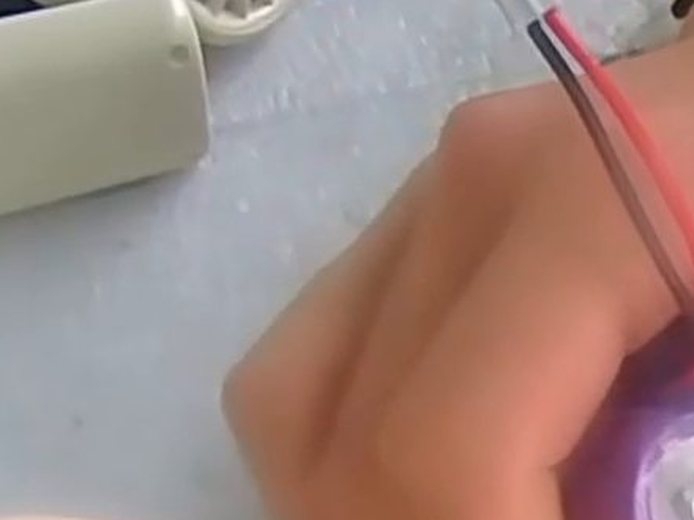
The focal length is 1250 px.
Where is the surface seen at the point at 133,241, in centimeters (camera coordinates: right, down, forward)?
(-4.2, -0.4, 25.3)

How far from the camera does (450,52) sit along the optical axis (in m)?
0.28

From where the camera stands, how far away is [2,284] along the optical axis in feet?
0.81

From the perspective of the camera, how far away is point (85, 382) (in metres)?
0.23

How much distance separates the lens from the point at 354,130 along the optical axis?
0.874ft

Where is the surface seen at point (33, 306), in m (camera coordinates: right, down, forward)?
(-0.058, 0.008, 0.245)

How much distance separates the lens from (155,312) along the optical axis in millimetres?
241

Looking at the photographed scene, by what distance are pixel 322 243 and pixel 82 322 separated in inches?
1.86

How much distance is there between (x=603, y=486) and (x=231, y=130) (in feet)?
0.49

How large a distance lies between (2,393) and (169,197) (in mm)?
51

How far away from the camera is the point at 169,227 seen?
0.835ft

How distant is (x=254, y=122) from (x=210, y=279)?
4.2cm

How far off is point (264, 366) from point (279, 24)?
132mm

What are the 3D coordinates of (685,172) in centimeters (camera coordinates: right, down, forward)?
(3.8, -1.0, 13.9)

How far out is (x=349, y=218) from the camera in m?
0.26

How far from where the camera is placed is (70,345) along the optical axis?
24.0 cm

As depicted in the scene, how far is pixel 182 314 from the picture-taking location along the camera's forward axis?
0.24 m

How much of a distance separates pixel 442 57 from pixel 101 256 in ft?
0.28
